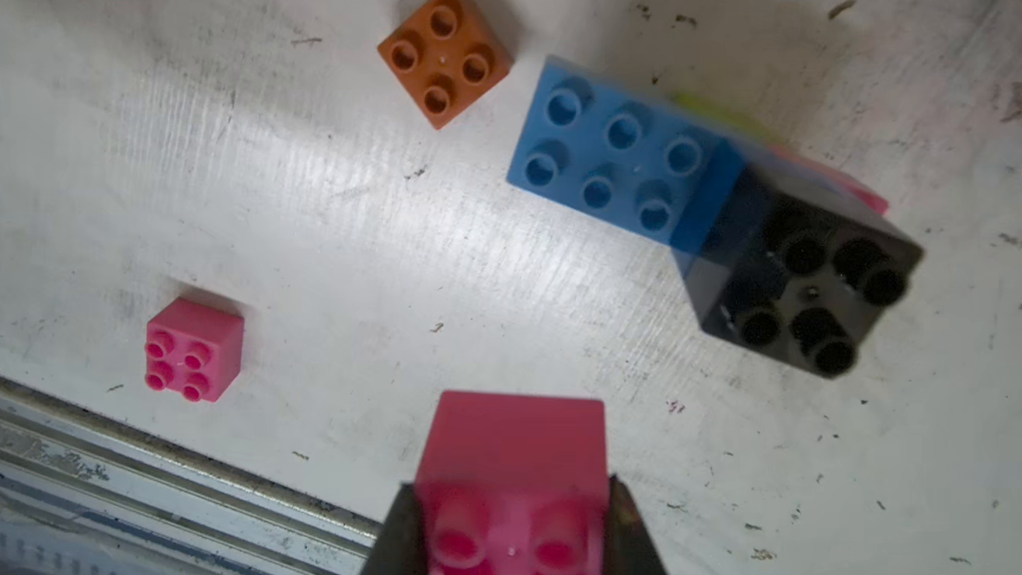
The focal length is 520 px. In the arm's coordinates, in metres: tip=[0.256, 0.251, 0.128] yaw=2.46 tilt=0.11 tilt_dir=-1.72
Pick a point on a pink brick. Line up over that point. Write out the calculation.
Pink brick: at (514, 444)
Going straight down, the gripper lands at: (518, 518)
Offset right in the picture ≈ -0.001 m
Offset up in the picture ≈ 0.015 m
Picture right, in the arm's axes = (cos(yaw), sin(yaw)) = (cos(2.46), sin(2.46)) = (-0.777, 0.630)
Picture up, in the arm's axes = (-sin(yaw), cos(yaw)) = (-0.630, -0.777)
Move = offset right * picture right + offset up * picture up = -0.001 * (-0.777, 0.630) + 0.015 * (-0.630, -0.777) = (-0.009, -0.012) m
Goal = tip + move = (0.256, 0.251) + (-0.009, -0.012) = (0.247, 0.239) m
Length of the move = sqrt((-0.009)^2 + (-0.012)^2) = 0.015 m
Lined up to begin with (within 0.02 m)? 0.015 < 0.02, so yes
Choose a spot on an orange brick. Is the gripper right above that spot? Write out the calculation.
Orange brick: at (444, 55)
Going straight down, the gripper lands at: (518, 518)
Offset right in the picture ≈ -0.030 m
Offset up in the picture ≈ 0.067 m
Picture right, in the arm's axes = (cos(yaw), sin(yaw)) = (cos(2.46), sin(2.46)) = (-0.777, 0.630)
Picture up, in the arm's axes = (-sin(yaw), cos(yaw)) = (-0.630, -0.777)
Move = offset right * picture right + offset up * picture up = -0.030 * (-0.777, 0.630) + 0.067 * (-0.630, -0.777) = (-0.019, -0.071) m
Goal = tip + move = (0.256, 0.251) + (-0.019, -0.071) = (0.237, 0.180) m
Length of the move = sqrt((-0.019)^2 + (-0.071)^2) = 0.073 m
Lined up (within 0.02 m)? 0.073 >= 0.02, so no
